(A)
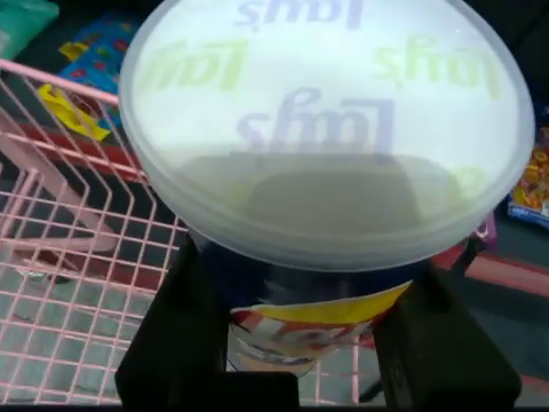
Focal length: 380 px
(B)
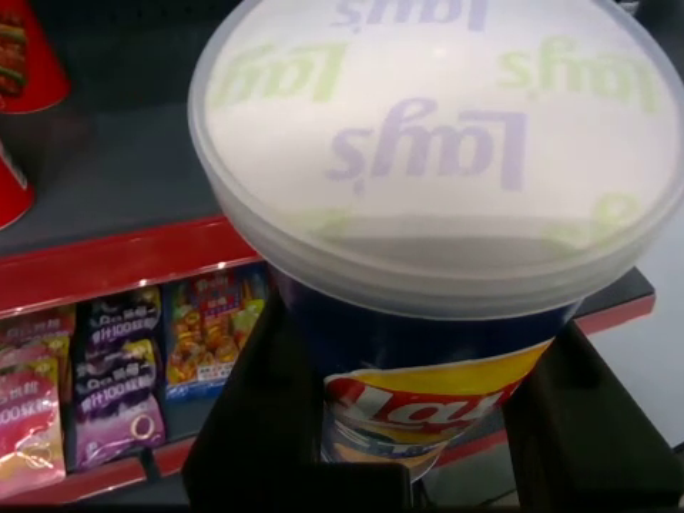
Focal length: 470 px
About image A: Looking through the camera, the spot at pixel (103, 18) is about 58.3cm away.
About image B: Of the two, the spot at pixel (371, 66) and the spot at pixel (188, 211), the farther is the spot at pixel (188, 211).
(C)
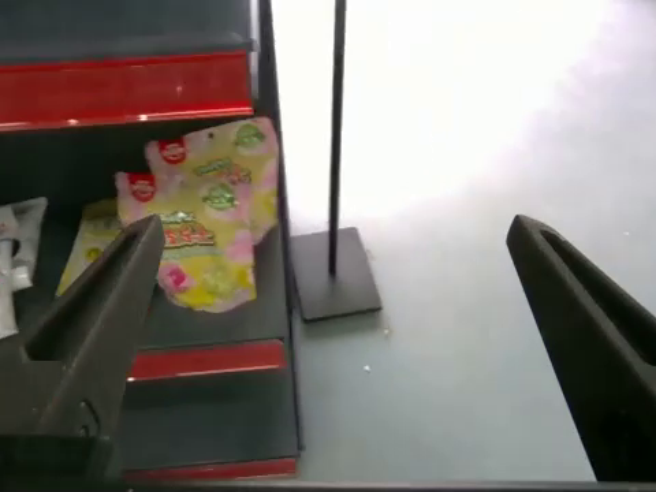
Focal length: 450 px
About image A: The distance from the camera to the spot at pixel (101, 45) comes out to 53.6cm.
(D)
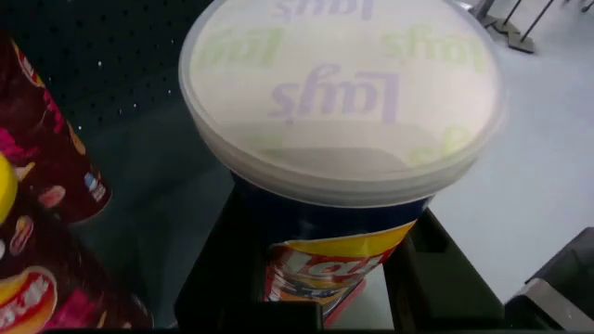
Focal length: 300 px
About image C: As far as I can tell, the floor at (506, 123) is 161.1cm from the camera.
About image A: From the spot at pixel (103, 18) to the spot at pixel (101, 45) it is 7.9cm.
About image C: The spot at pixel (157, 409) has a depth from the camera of 92.6cm.
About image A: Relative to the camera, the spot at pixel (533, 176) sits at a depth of 54.1cm.
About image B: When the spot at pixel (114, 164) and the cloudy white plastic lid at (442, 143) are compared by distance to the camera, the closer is the cloudy white plastic lid at (442, 143).
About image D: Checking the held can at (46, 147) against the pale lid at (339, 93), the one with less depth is the pale lid.
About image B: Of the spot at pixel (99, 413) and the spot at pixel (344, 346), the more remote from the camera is the spot at pixel (99, 413).
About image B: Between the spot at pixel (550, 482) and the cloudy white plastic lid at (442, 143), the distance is 5.6cm.
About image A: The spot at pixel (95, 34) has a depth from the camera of 55.0cm.
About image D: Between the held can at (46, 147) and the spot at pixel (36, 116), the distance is 2.8cm.
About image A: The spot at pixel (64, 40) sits 56.1cm from the camera.
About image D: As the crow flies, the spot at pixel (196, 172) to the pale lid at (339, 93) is 34.6cm.
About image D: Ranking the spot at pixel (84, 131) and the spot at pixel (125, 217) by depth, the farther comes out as the spot at pixel (84, 131).
